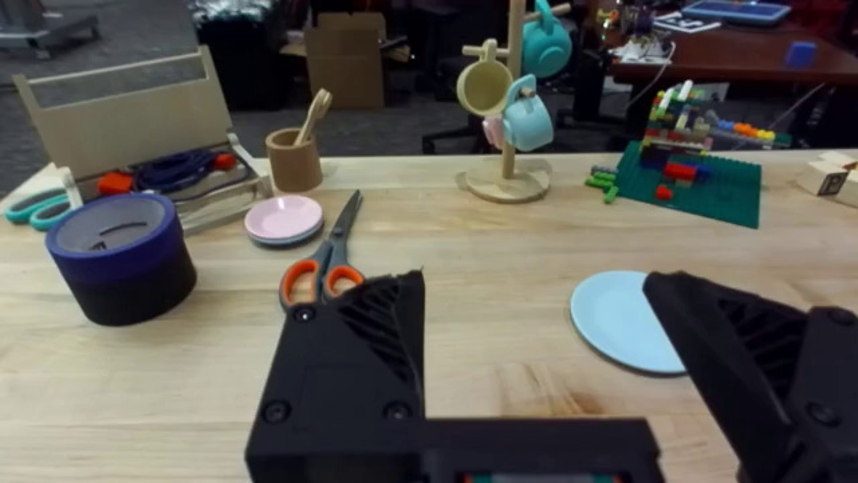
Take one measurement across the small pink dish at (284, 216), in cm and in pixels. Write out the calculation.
True size ≈ 7.8 cm
Opposite edges: (244, 220), (320, 214)
Apparent size = sqrt((320 - 244)^2 + (220 - 214)^2) = 76 px
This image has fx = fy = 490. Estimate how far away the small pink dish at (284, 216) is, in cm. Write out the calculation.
Distance = focal length * true size / apparent size = 490 * 7.8 / 76 = 50.3 cm
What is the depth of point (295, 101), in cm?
323.9
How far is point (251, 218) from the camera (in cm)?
51.6
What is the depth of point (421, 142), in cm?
280.1
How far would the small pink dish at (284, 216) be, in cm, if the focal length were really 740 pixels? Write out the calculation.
Distance = focal length * true size / apparent size = 740 * 7.8 / 76 = 75.9 cm
